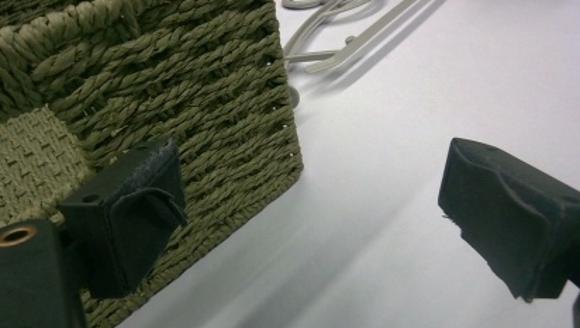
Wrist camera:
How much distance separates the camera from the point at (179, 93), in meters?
roughly 0.111 metres
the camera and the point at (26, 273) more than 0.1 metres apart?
nope
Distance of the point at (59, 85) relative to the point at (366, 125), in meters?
roughly 0.171 metres
